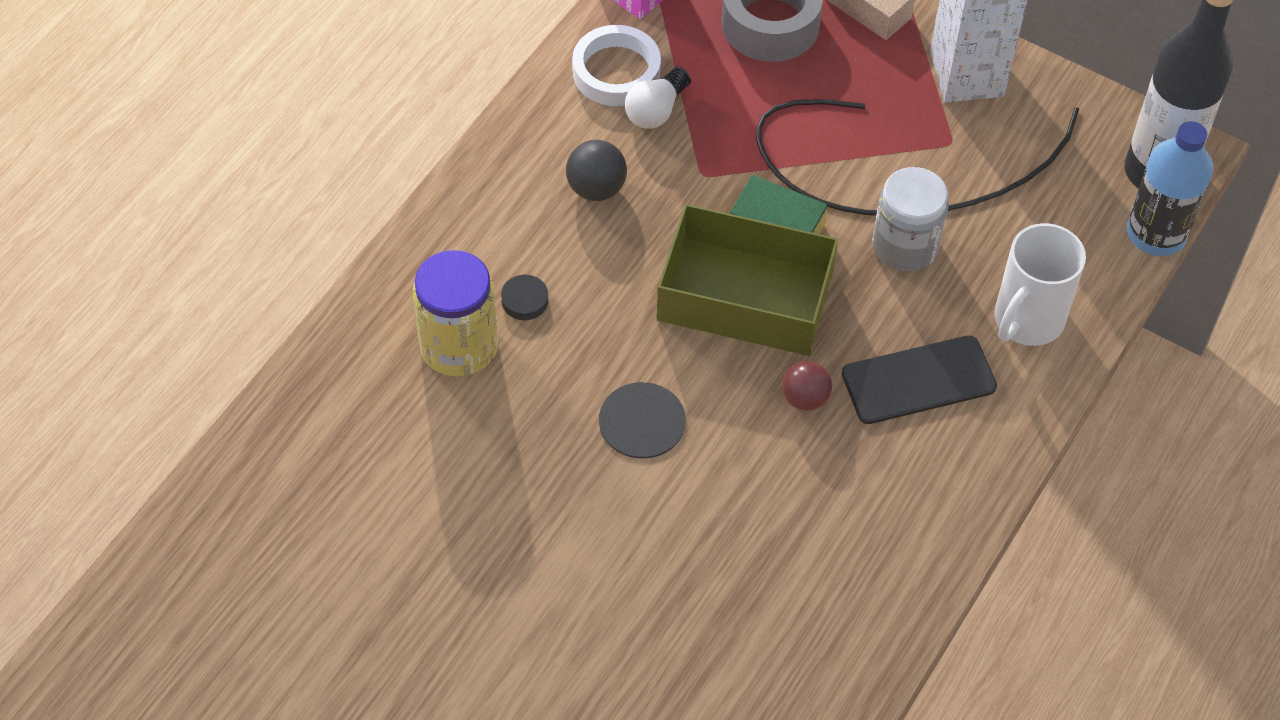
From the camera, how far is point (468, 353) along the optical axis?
88.75 inches

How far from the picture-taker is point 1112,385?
3.263m

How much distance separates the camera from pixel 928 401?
227.6 centimetres

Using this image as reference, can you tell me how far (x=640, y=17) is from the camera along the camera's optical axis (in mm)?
2556

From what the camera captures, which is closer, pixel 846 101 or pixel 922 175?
pixel 922 175

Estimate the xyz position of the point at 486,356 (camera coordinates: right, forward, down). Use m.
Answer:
(-0.159, 2.280, -0.004)

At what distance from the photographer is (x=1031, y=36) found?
298.4 cm

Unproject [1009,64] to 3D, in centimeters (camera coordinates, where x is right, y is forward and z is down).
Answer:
(41.2, 245.7, -32.9)

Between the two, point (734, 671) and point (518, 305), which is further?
point (518, 305)

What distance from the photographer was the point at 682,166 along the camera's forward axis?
8.025ft

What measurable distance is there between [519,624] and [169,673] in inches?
13.28

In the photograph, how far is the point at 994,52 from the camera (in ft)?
7.992

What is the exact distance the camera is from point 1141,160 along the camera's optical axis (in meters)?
2.405

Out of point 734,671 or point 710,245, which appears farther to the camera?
point 710,245

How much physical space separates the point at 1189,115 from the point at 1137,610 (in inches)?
38.17

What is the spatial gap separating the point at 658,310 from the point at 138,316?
1.251 meters

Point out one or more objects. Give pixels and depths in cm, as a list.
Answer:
- bin [746, 279]: 236.1 cm

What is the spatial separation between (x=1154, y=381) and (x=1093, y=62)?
1.818 feet
